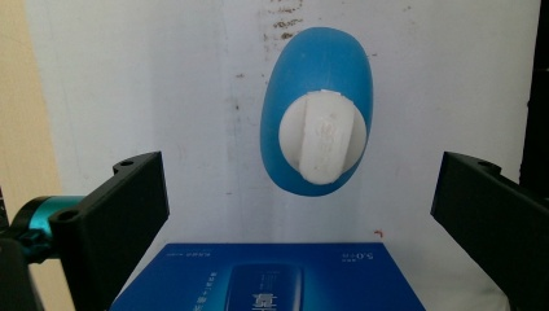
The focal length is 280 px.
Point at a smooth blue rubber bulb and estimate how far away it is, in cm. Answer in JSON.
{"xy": [319, 96], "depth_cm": 10.3}
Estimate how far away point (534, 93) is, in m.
0.276
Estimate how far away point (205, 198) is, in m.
0.311
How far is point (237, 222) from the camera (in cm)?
31.4
